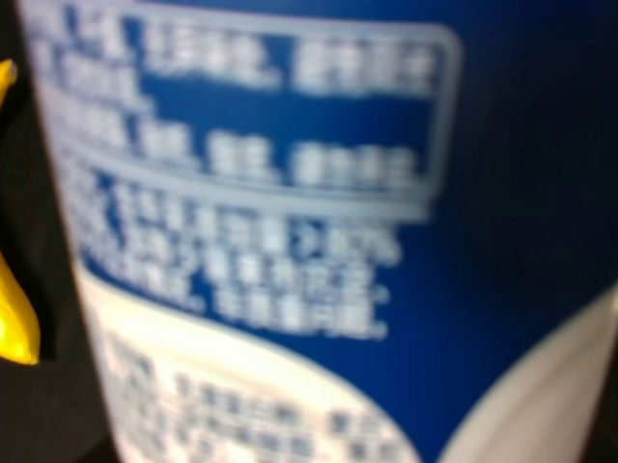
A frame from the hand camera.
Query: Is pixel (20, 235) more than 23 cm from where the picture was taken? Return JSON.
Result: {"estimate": true}
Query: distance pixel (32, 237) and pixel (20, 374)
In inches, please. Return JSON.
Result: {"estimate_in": 3.1}
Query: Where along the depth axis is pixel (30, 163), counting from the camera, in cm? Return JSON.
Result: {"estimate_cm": 36.8}
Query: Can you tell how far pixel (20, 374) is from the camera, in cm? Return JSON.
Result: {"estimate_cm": 32.6}
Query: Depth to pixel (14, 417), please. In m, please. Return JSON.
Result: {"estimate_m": 0.319}
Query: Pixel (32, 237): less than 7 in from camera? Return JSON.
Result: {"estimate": false}
